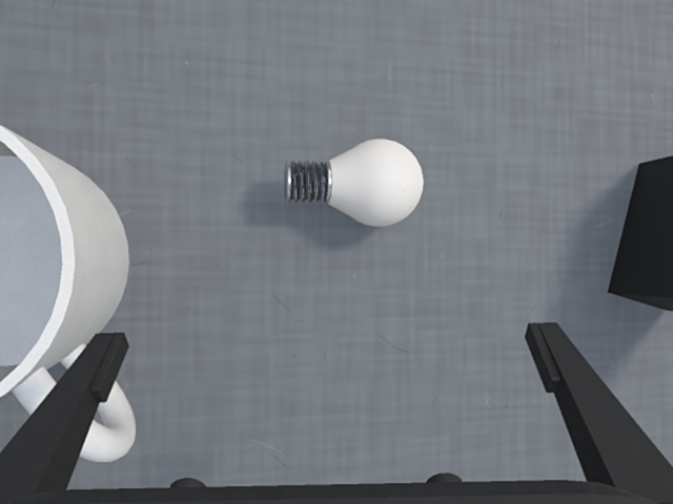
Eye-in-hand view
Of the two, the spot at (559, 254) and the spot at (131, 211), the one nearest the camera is the spot at (131, 211).
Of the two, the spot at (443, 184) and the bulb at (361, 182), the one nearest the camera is the bulb at (361, 182).
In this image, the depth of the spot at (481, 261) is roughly 24.8 cm.
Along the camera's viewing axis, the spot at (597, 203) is 25.9 cm out.
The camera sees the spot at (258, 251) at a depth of 22.8 cm.
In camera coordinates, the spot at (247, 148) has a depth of 22.8 cm.
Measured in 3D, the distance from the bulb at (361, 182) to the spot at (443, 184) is 5.5 cm.
